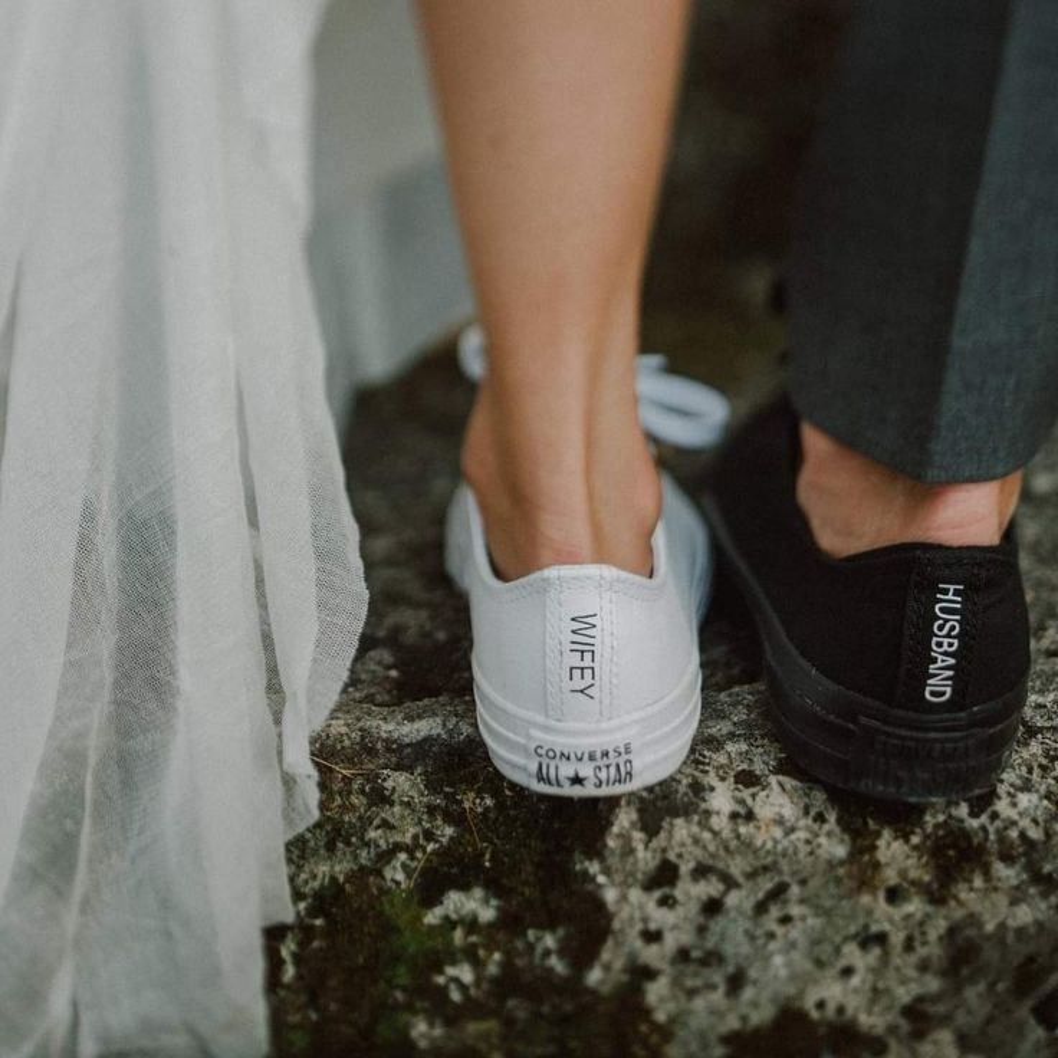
From this vantage point, how far off is the white shoelace in mm? Roughly is fine. Use a full sentence. From the lens, the white shoelace is about 715 mm away.
The white rubber sole at pixel (590, 743) closer than 400 mm to the lens? no
How far away from the viewer does the black rubber sole at pixel (870, 723) sit in mm? Roughly is fine. Use a full sentence. Judging by eye, the black rubber sole at pixel (870, 723) is 527 mm from the camera.
